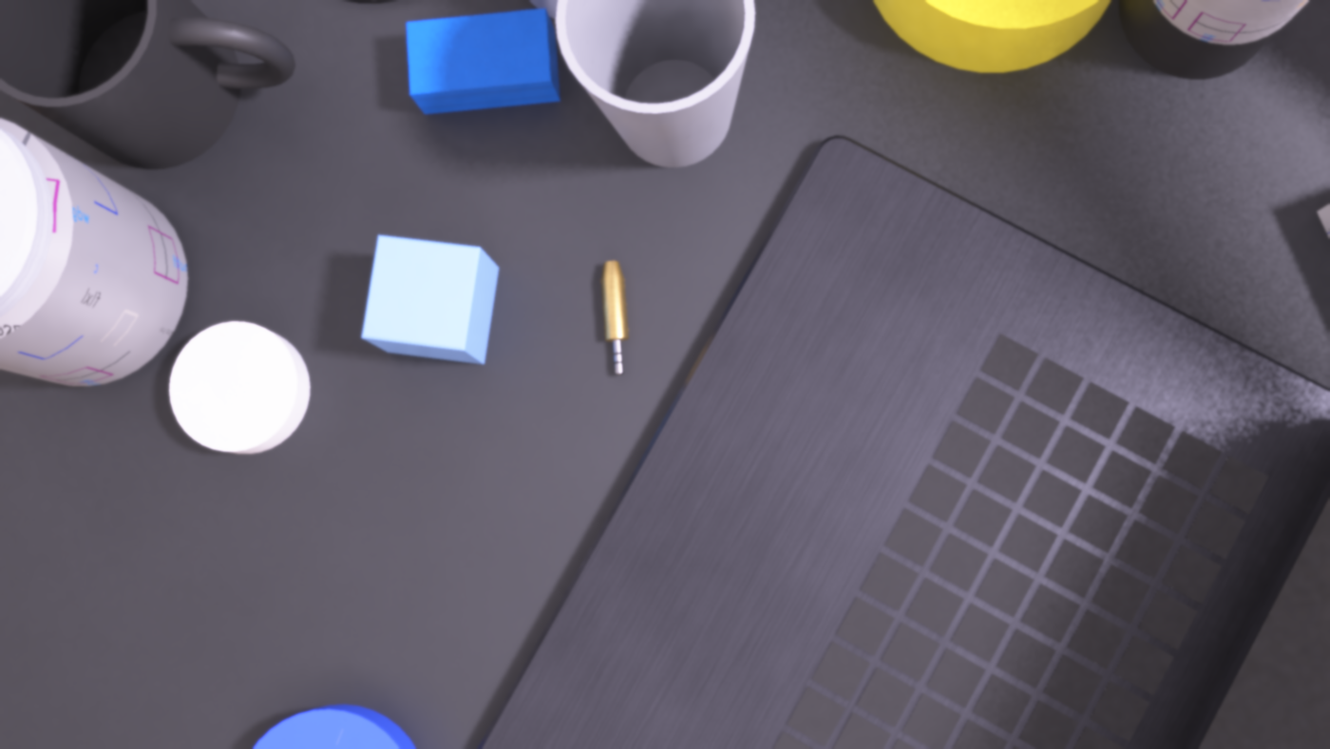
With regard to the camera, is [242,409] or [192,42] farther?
[242,409]

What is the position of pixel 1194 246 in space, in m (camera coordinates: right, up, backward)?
(0.206, 0.050, -0.559)

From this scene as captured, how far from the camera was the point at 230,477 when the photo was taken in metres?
0.573

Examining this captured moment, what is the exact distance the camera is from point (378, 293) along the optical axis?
0.538 meters

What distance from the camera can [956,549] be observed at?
0.537 metres

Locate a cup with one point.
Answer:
[660, 68]

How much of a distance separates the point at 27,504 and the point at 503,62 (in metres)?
0.262

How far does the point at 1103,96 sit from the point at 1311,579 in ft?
0.658

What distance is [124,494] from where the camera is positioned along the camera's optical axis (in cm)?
57.6

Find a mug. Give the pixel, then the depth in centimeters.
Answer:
(154, 87), 52.9 centimeters

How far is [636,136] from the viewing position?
52.3 centimetres

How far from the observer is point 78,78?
59.4 cm

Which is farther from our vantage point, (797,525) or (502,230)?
(502,230)

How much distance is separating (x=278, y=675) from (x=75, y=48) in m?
0.268

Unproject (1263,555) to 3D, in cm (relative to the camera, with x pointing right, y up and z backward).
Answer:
(22.2, -6.7, -53.0)

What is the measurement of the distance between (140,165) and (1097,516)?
0.405 metres

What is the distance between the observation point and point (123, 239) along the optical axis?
0.522 m

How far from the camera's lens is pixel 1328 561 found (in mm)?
499
